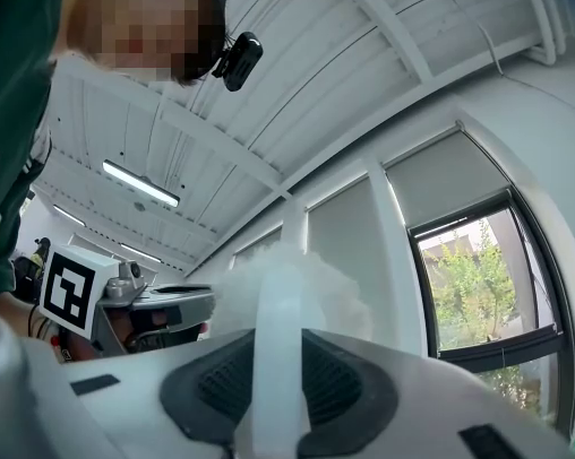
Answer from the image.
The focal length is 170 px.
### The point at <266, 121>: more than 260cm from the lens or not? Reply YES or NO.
NO

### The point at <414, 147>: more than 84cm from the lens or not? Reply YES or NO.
YES

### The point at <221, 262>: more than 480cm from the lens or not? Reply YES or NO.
NO

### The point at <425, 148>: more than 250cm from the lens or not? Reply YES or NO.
NO

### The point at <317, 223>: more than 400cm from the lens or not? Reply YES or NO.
NO

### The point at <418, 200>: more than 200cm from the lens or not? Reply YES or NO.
NO

